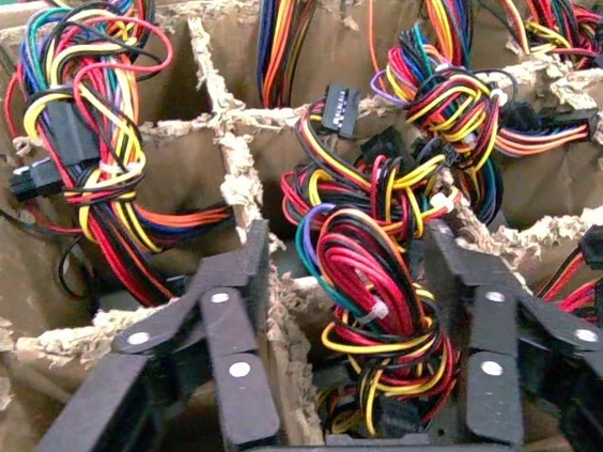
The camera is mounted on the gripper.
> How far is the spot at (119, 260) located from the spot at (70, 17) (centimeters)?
9.5
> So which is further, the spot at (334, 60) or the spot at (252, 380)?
spot at (334, 60)
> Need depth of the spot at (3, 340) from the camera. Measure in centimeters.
16.2
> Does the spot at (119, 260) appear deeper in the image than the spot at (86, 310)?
no
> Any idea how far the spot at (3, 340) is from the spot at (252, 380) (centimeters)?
11.9
